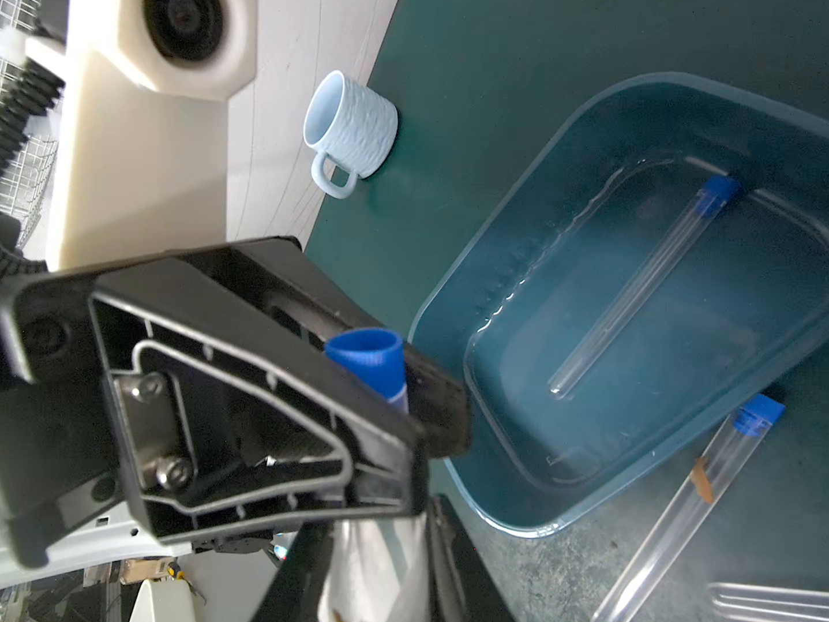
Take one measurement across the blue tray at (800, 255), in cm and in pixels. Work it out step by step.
Actual span ≈ 16.2 cm
Edges: (545, 146), (737, 406)
Span in pixels = √((737 − 545)² + (406 − 146)²) = 323 px
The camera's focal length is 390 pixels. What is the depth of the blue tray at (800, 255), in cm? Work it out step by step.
Depth = focal length × actual span / span in pixels = 390 × 16.2 / 323 = 19.6 cm
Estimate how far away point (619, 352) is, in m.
0.254
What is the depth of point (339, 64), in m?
0.571
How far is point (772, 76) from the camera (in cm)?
22.8
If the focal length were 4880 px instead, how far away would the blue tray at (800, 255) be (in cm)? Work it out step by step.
Depth = focal length × actual span / span in pixels = 4880 × 16.2 / 323 = 244.8 cm
